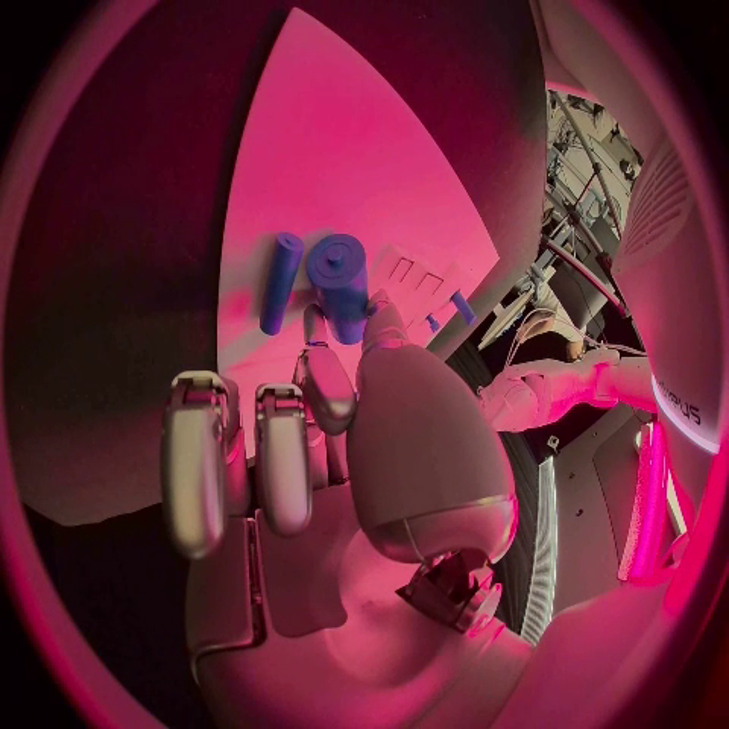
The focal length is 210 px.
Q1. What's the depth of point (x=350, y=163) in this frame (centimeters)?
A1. 8.3 cm

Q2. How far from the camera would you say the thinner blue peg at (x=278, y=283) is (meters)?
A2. 0.095 m

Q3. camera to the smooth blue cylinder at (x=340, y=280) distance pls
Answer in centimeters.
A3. 10.3 cm

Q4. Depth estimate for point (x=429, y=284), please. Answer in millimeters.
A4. 175 mm

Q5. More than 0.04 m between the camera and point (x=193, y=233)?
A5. yes

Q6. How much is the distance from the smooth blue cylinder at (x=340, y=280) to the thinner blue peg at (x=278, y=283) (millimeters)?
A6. 32 mm

